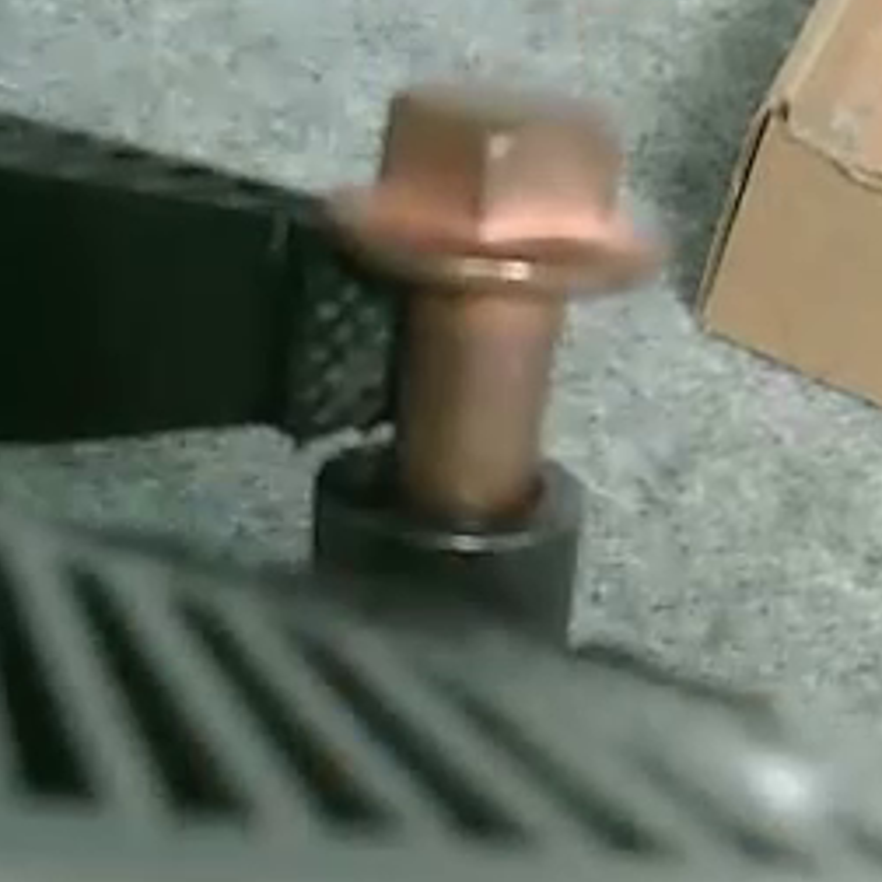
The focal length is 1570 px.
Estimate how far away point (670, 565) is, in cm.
24.7
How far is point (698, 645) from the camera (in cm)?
23.9
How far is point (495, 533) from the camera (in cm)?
9.2
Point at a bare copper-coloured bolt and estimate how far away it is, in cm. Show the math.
Position in the image: (491, 215)
Edges: (457, 85), (541, 424)
Size in the image = √((541 - 457)² + (424 - 85)²) = 349 px
True size ≈ 2.0 cm
Distance from the camera = focal length · true size / size in the image = 1570 · 2.0 / 349 = 9.0 cm
